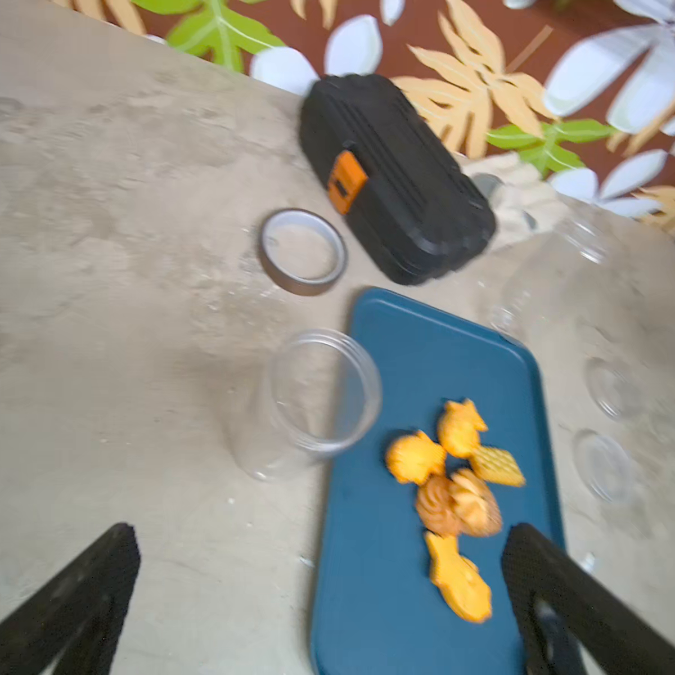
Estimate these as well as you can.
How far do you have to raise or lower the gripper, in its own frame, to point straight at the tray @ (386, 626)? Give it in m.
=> 0.20 m down
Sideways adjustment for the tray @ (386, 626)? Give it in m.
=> 0.05 m right
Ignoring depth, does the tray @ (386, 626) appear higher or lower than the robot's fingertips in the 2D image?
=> lower
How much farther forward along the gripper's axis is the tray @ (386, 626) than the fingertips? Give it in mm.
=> approx. 87 mm
